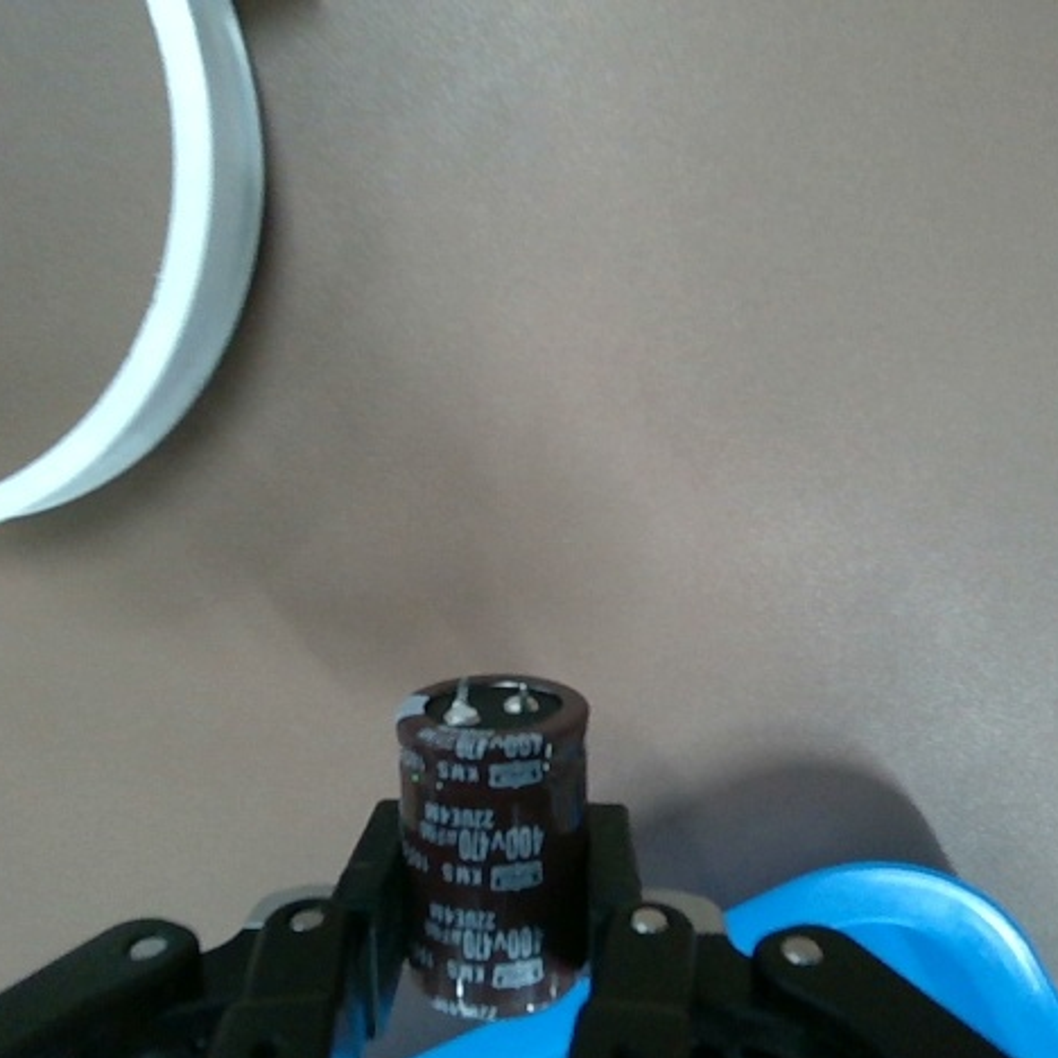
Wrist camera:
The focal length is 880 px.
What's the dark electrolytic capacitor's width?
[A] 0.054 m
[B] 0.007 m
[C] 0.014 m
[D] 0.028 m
D

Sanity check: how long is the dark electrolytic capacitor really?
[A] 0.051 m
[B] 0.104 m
A

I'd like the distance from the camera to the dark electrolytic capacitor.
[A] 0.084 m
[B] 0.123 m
B

